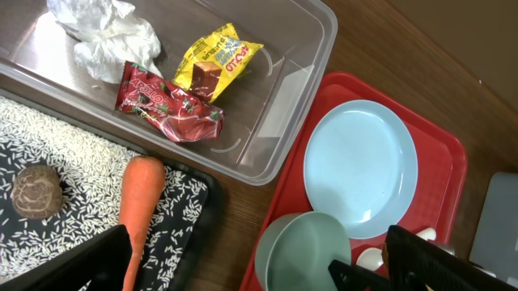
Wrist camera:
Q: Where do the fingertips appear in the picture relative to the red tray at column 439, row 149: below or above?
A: below
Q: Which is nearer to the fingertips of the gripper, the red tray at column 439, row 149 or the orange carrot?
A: orange carrot
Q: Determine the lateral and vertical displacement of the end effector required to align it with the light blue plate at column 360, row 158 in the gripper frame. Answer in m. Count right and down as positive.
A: (0.142, 0.106)
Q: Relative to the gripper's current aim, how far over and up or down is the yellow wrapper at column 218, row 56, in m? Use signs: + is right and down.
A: (-0.042, -0.036)
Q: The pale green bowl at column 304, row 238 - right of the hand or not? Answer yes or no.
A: yes
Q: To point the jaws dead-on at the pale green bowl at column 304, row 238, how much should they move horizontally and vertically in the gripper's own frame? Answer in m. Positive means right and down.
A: (0.056, 0.170)
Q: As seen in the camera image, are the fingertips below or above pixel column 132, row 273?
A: above
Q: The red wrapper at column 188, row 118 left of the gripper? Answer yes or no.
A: yes
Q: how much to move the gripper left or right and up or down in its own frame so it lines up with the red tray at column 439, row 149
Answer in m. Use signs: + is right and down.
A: (0.292, 0.117)
